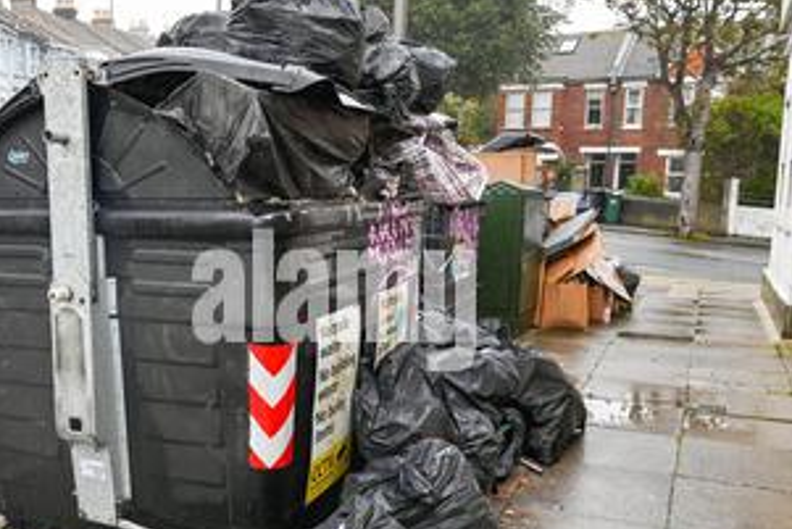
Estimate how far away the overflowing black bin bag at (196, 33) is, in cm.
443.9
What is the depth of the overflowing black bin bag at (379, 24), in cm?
532.8
